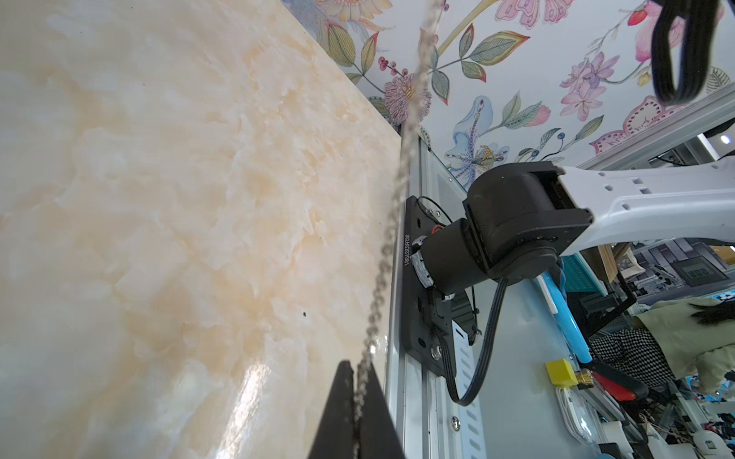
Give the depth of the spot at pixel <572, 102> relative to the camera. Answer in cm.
52cm.

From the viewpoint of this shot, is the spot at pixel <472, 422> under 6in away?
Nope.

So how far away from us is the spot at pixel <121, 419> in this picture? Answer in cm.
12cm.

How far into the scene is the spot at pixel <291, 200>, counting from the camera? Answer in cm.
24cm.

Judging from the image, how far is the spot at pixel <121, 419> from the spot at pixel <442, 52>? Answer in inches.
22in.

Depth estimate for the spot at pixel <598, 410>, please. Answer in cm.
60cm.

